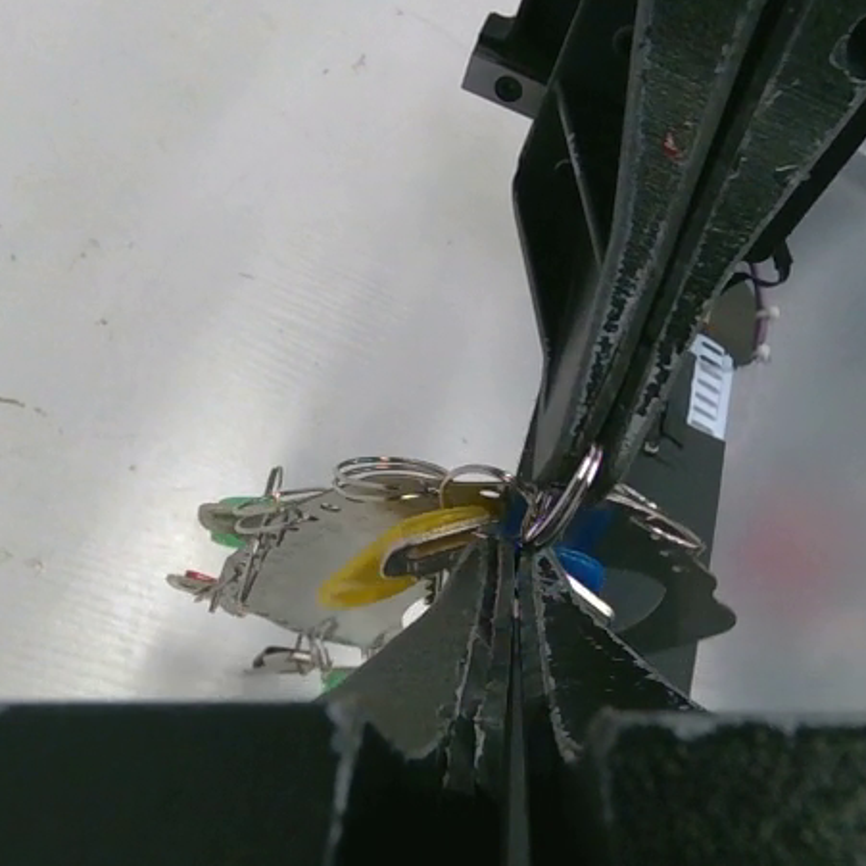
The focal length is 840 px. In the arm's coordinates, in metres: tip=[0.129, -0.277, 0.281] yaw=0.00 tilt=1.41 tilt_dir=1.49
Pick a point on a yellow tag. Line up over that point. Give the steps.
Yellow tag: pixel (360, 584)
Going straight down, the gripper lands at: (257, 765)
Gap right in the picture: about -0.021 m, ignoring height (the point only appears right of the landing spot because of the viewpoint)
Gap up in the picture: about 0.002 m
Picture right, in the arm's axes = (cos(yaw), sin(yaw)) = (cos(0.00), sin(0.00)) = (1.000, 0.000)
Picture up, in the arm's axes = (-sin(yaw), cos(yaw)) = (0.000, 1.000)
Move = gap right * picture right + gap up * picture up = -0.021 * (1.000, 0.000) + 0.002 * (0.000, 1.000) = (-0.021, 0.002) m
Target = tip + move = (0.129, -0.277) + (-0.021, 0.002) = (0.108, -0.275) m
Length of the move = sqrt((-0.021)^2 + 0.002^2) = 0.021 m
Lined up before the move (within 0.02 m)? 0.021 >= 0.02, so no
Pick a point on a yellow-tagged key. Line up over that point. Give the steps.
Yellow-tagged key: pixel (433, 534)
Going straight down, the gripper lands at: (257, 765)
Gap right in the picture: about -0.013 m, ignoring height (the point only appears right of the landing spot because of the viewpoint)
Gap up in the picture: about 0.008 m
Picture right, in the arm's axes = (cos(yaw), sin(yaw)) = (cos(0.00), sin(0.00)) = (1.000, 0.000)
Picture up, in the arm's axes = (-sin(yaw), cos(yaw)) = (0.000, 1.000)
Move = gap right * picture right + gap up * picture up = -0.013 * (1.000, 0.000) + 0.008 * (0.000, 1.000) = (-0.013, 0.008) m
Target = tip + move = (0.129, -0.277) + (-0.013, 0.008) = (0.116, -0.269) m
Length of the move = sqrt((-0.013)^2 + 0.008^2) = 0.015 m
Lined up before the move (within 0.02 m)? 0.015 < 0.02, so yes
